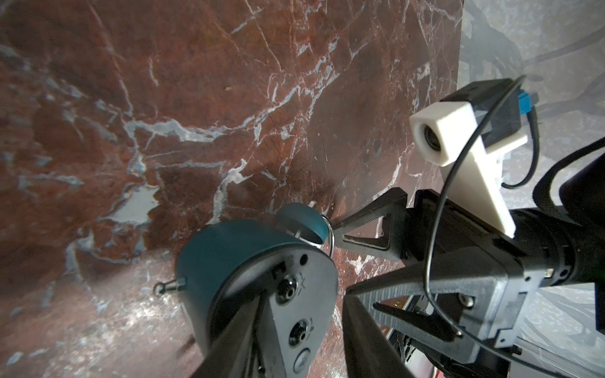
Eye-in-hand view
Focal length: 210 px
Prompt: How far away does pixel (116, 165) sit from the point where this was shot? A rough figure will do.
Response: About 9 cm.

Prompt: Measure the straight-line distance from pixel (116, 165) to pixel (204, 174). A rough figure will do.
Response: It's about 4 cm.

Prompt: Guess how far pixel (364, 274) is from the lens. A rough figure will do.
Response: 27 cm from the camera.

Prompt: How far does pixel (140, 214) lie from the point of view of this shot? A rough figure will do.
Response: I'd say 10 cm.

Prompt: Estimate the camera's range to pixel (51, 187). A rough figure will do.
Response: Close to 8 cm.

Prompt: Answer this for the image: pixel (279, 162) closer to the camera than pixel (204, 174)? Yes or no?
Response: No

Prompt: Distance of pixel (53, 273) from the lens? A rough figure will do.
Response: 9 cm or so.

